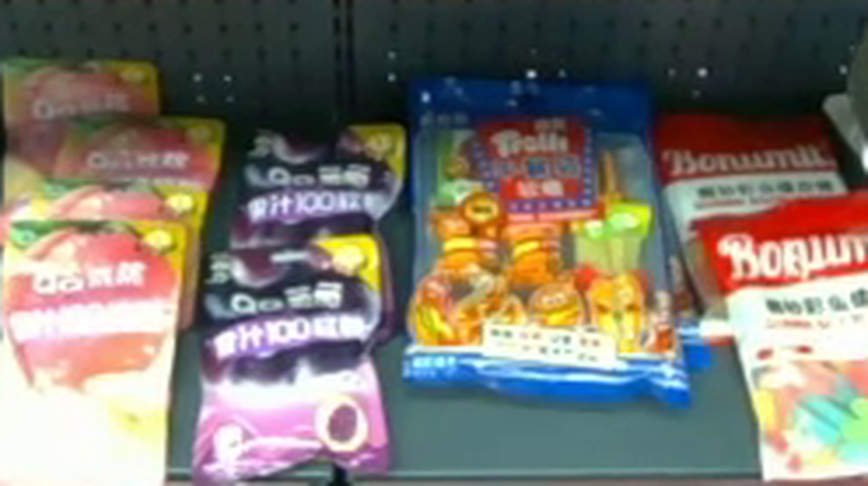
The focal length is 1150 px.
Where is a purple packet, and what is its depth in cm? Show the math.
Position in the image: (292, 333)
Edges: (205, 360), (370, 356)
Apparent size = sqrt((370 - 205)^2 + (360 - 356)^2) = 165 px
Actual size: about 9.5 cm
Depth = focal length * actual size / apparent size = 1150 * 9.5 / 165 = 66.2 cm
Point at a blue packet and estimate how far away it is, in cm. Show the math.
Position in the image: (544, 236)
Edges: (414, 236), (666, 243)
Apparent size = sqrt((666 - 414)^2 + (243 - 236)^2) = 252 px
Actual size: about 15.2 cm
Depth = focal length * actual size / apparent size = 1150 * 15.2 / 252 = 69.4 cm
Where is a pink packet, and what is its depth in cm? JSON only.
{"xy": [89, 316], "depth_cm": 66.8}
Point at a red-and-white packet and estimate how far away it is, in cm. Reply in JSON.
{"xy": [806, 333], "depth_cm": 65.1}
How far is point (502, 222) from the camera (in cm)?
70.3
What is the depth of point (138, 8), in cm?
78.1
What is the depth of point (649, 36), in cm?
77.9
